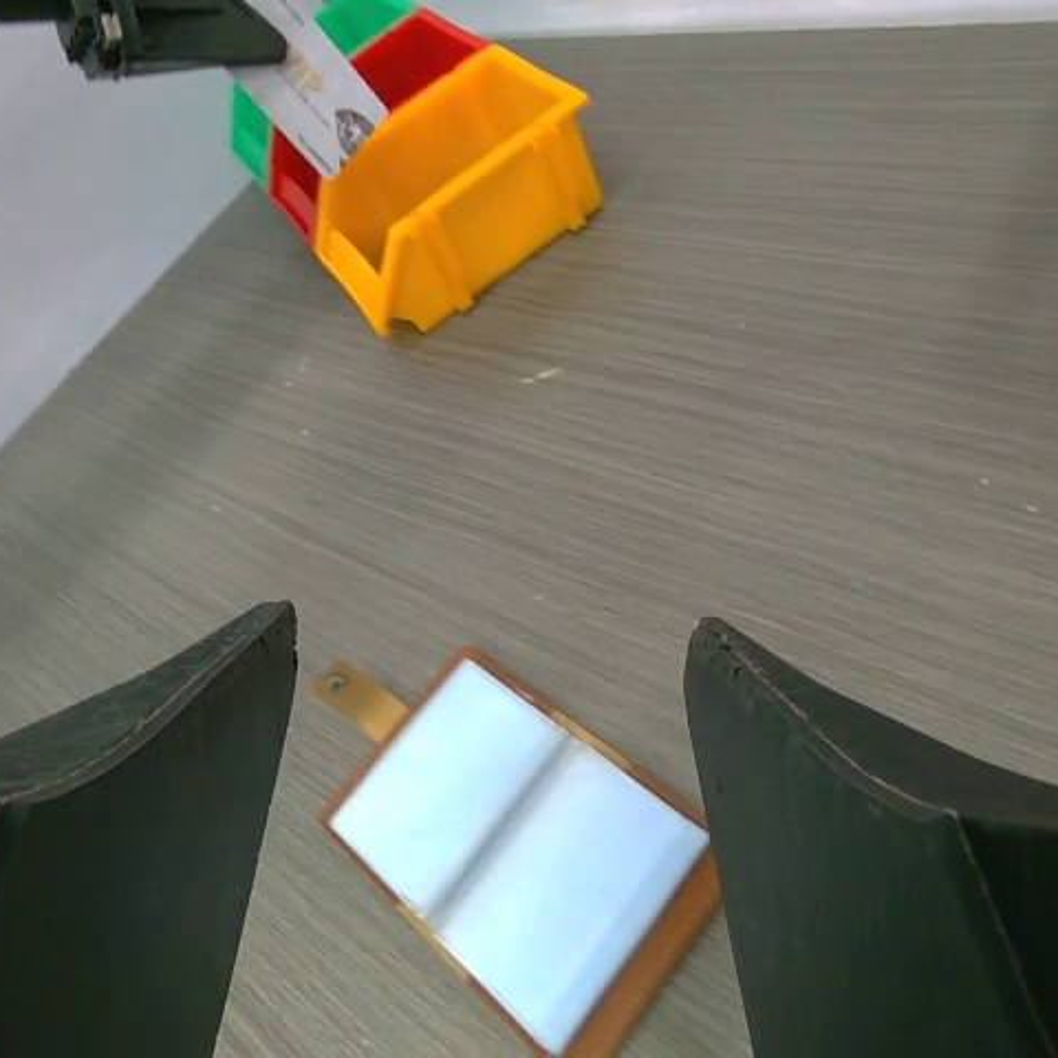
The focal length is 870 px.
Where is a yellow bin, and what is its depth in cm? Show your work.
Pixel: (477, 175)
Opposite edges: (336, 277), (587, 97)
Apparent size = sqrt((587 - 336)**2 + (277 - 97)**2) = 309 px
Actual size ~ 19.2 cm
Depth = focal length * actual size / apparent size = 870 * 19.2 / 309 = 54.1 cm
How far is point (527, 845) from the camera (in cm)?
33.8
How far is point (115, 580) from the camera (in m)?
0.539
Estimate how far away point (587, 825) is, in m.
0.334
